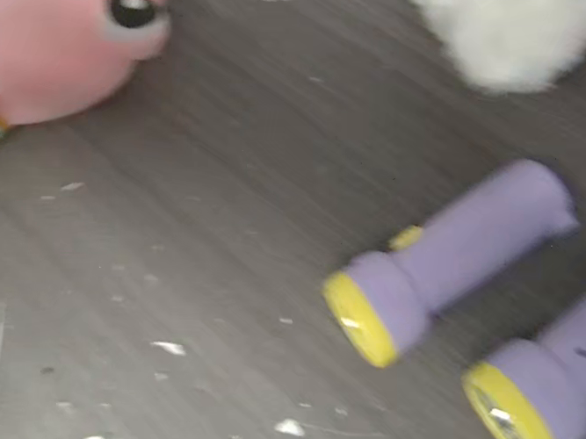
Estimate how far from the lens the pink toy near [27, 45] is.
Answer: 11.5 in
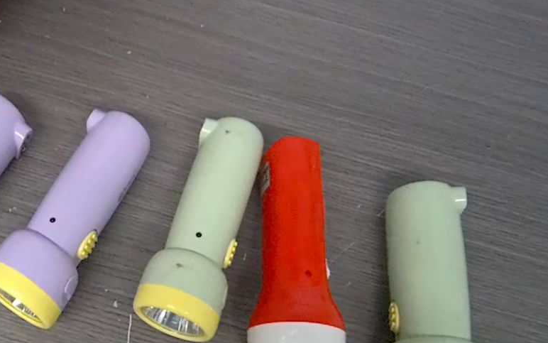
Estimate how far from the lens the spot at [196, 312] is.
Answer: 8.9 in
